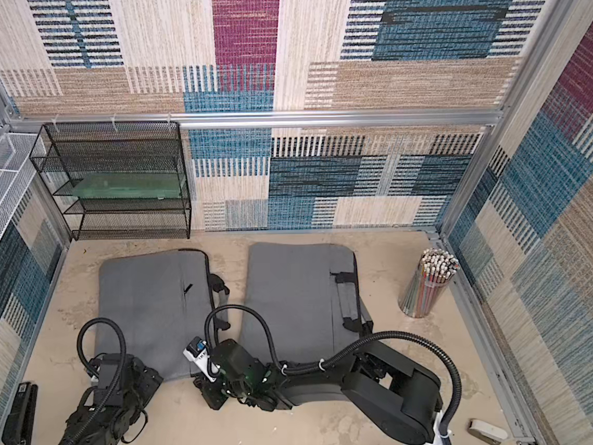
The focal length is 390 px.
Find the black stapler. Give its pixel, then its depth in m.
(26, 402), 0.876 m
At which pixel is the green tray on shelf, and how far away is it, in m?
(130, 186), 0.951 m
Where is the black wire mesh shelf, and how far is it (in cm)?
(111, 180), 99.6 cm
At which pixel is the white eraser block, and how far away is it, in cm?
(491, 434), 81.7 cm
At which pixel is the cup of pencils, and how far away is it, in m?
(436, 268), 0.900 m
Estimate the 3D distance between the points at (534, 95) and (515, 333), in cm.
55.5
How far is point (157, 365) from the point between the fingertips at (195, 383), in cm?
10.1
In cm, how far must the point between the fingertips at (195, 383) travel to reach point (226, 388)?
14.3
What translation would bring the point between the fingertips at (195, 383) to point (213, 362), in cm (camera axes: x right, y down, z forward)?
5.5, -8.9, -17.8
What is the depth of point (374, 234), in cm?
123.7
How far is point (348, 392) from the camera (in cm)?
52.9
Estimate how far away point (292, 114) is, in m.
0.990
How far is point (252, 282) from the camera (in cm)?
108.1
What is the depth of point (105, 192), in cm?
95.4
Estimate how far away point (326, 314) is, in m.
0.997
